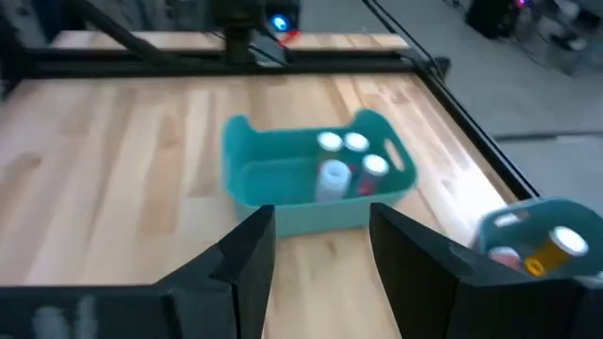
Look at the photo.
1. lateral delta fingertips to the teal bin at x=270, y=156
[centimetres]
5.0 centimetres to the left
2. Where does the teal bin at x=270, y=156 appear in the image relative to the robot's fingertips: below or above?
above
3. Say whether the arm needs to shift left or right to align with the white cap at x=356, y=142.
right
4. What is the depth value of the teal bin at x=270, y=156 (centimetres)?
41.2 centimetres
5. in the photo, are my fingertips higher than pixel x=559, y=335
yes
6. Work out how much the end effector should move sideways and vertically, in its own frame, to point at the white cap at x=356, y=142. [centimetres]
5.8 centimetres to the right, 4.7 centimetres down
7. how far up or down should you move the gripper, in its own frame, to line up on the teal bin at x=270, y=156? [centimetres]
7.6 centimetres down
